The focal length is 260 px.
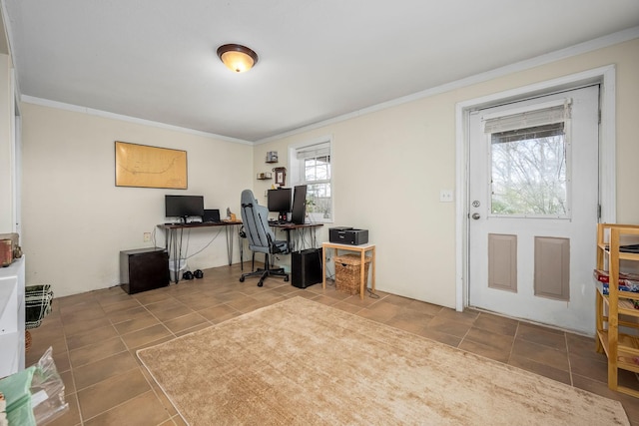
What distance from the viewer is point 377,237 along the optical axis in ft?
11.0

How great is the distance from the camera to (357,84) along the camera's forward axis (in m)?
2.77

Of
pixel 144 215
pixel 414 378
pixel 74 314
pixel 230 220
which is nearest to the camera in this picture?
pixel 414 378

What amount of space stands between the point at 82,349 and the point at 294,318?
1634 millimetres

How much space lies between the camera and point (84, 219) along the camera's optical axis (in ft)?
11.0

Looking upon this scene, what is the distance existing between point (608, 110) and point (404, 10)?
68.2 inches

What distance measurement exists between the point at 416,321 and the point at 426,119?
2.11m

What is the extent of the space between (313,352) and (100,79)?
3.22m

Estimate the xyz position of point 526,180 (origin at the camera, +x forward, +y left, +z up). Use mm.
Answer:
(2449, -1917, 305)

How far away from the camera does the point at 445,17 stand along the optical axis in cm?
179

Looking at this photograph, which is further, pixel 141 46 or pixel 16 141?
pixel 16 141

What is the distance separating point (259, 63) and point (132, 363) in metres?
2.53

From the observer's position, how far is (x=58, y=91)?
113 inches

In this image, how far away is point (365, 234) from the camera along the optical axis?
3307 millimetres

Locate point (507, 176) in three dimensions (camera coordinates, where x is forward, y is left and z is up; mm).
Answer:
(2543, -1808, 355)

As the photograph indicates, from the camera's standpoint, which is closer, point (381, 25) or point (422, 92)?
point (381, 25)

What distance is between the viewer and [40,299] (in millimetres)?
1743

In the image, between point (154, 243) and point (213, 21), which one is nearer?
point (213, 21)

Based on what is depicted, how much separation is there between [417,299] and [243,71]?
2.94m

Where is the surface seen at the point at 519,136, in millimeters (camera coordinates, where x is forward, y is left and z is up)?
(2484, -1879, 722)

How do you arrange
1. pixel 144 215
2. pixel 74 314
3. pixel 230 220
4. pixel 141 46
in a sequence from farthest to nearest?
pixel 230 220
pixel 144 215
pixel 74 314
pixel 141 46

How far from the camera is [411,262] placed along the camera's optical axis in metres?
3.05

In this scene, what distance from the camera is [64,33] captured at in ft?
6.30
